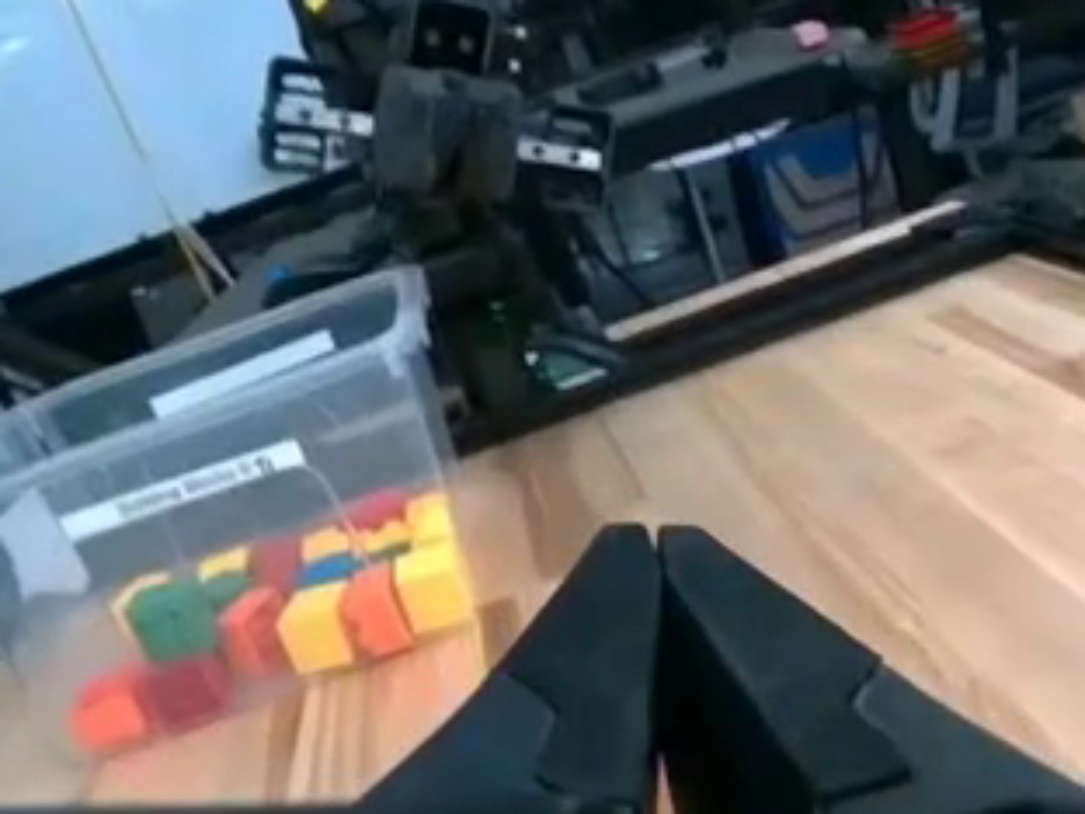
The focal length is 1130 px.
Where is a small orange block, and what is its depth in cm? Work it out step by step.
Position in the image: (377, 624)
Opposite edges: (358, 572), (386, 655)
Apparent size = sqrt((386 - 358)^2 + (655 - 572)^2) = 88 px
Actual size ≈ 4.2 cm
Depth = focal length * actual size / apparent size = 1130 * 4.2 / 88 = 53.9 cm
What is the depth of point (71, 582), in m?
0.514
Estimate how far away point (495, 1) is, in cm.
66.1
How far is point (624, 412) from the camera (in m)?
0.754
